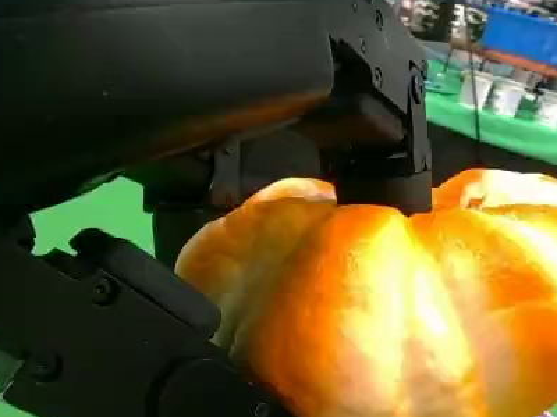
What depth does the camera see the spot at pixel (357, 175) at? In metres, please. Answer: approx. 0.140 m
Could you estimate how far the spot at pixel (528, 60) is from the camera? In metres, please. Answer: approx. 1.001 m
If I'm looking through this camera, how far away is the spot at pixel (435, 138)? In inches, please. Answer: approx. 37.1 in
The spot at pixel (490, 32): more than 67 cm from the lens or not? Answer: yes
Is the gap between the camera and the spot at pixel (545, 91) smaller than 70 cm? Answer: no
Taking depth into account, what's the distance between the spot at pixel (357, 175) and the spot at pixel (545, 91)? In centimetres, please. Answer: approx. 97.7 cm
